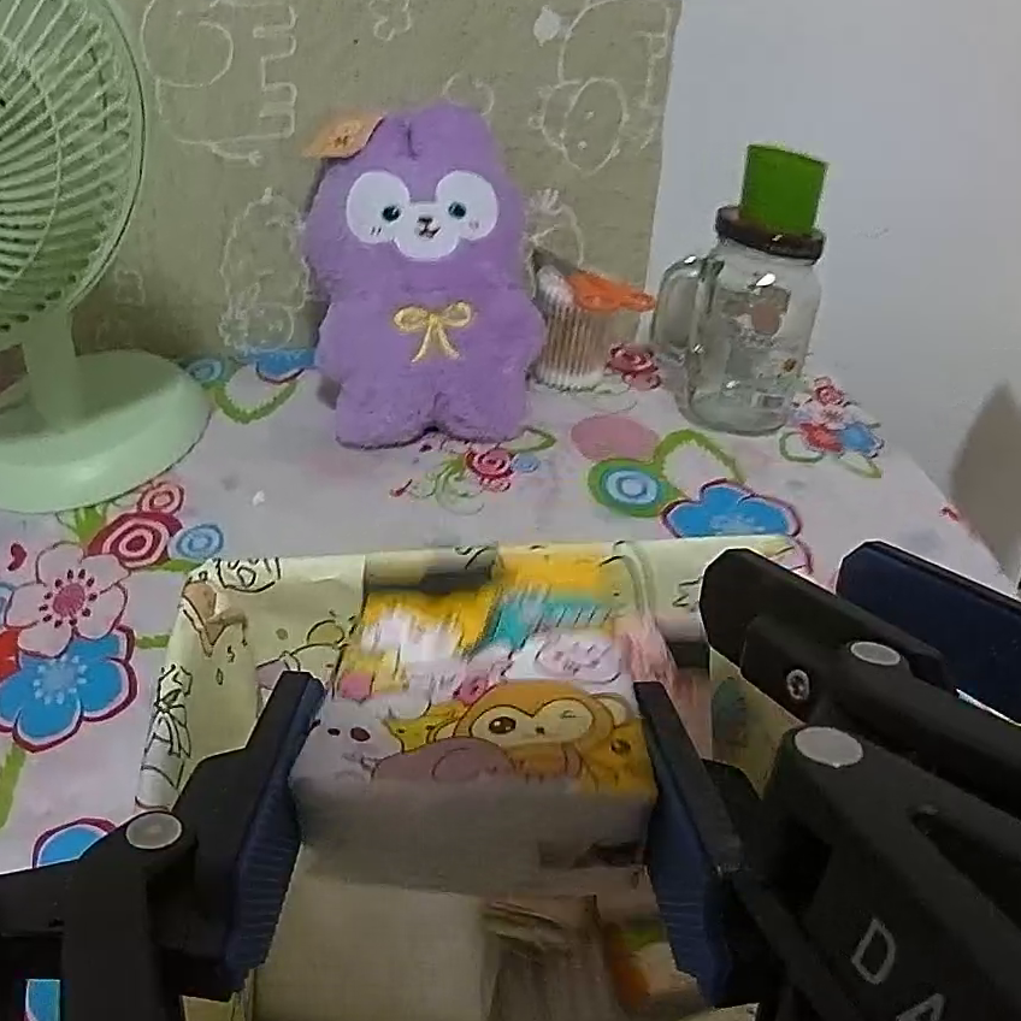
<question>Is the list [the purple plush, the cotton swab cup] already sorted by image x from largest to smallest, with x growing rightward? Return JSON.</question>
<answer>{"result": "no"}</answer>
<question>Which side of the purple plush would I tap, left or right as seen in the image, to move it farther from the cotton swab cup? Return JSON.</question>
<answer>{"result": "right"}</answer>
